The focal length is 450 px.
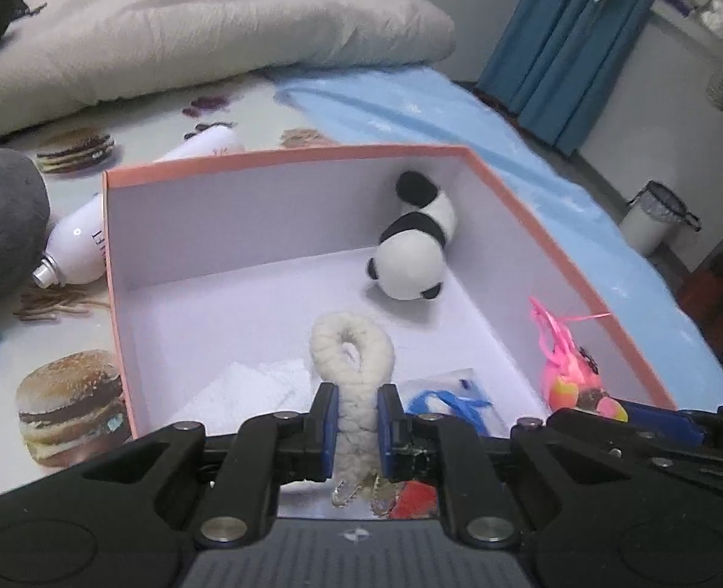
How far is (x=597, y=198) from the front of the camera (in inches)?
75.48

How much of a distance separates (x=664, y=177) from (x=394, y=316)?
1992mm

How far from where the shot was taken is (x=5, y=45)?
0.314 metres

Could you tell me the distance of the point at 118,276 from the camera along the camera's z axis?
255 mm

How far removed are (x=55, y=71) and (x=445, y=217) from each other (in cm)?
42.9

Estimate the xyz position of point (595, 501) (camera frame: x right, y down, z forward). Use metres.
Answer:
(0.039, 0.034, 0.062)

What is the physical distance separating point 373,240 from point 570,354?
0.897ft

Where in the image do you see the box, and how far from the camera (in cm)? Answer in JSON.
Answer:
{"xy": [501, 251], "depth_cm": 38.1}

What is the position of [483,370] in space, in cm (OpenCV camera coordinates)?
(10.6, 6.7, 38.2)

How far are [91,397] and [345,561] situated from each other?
29.7 centimetres

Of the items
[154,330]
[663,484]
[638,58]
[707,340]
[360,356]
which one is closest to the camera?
[663,484]

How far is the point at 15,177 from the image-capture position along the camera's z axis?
0.262 meters

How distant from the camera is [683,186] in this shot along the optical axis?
5.382 ft

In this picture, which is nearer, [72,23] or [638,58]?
[72,23]

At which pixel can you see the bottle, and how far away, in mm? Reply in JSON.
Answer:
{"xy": [85, 249], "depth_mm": 301}

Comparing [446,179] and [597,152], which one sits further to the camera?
[597,152]

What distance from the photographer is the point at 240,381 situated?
28.2 cm

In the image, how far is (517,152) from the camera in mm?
694

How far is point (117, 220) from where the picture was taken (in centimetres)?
27.7
